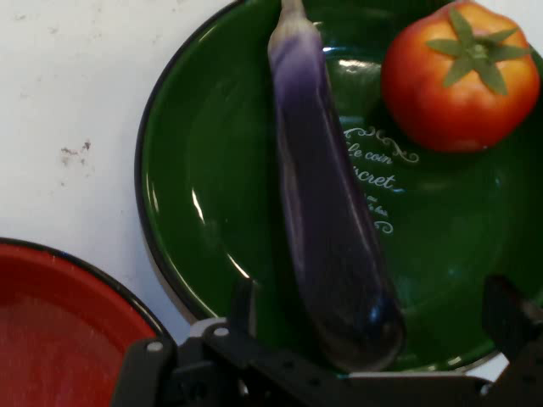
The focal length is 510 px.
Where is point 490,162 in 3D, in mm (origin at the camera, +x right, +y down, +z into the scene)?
(121, -22, 286)

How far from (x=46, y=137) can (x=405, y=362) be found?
233mm

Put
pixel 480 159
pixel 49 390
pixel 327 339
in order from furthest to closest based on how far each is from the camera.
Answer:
1. pixel 480 159
2. pixel 49 390
3. pixel 327 339

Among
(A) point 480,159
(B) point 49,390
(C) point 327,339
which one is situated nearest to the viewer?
(C) point 327,339

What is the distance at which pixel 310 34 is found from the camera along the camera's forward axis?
28.0 cm

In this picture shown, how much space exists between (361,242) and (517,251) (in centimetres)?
9.3

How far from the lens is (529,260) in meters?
0.253

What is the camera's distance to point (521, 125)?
282 mm

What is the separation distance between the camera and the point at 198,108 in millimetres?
296

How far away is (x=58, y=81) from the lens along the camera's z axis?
317 mm

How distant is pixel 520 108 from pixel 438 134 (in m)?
0.038

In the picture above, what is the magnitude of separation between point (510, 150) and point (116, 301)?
0.220 metres

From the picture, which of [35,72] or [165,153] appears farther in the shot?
[35,72]

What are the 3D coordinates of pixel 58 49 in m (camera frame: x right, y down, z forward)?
(-0.134, -0.097, 0.326)

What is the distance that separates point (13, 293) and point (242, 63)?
0.176m

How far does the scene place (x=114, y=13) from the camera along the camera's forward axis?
33.4 cm

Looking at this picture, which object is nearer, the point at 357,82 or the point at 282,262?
the point at 282,262

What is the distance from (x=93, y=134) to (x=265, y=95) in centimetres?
10.4

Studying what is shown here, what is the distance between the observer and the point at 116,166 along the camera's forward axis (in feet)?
0.972

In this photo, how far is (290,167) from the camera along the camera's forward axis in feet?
0.814

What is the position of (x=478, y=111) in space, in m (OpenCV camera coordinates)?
(0.095, -0.042, 0.240)

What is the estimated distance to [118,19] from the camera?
1.089 feet

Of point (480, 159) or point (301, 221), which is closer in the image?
point (301, 221)
